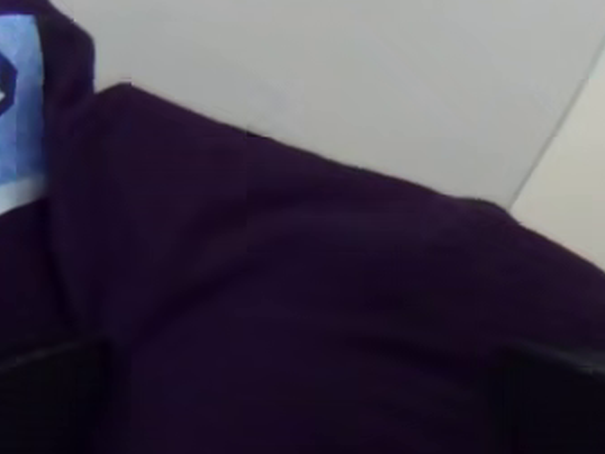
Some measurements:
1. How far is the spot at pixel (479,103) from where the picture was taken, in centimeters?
About 48.4 cm
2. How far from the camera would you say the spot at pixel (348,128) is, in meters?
About 0.442 m
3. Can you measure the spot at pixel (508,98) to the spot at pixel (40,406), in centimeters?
About 48.3 cm
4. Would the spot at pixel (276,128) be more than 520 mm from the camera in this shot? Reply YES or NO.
NO
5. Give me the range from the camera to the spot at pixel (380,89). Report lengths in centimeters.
About 42.6 cm
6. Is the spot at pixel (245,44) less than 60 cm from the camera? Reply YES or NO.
YES
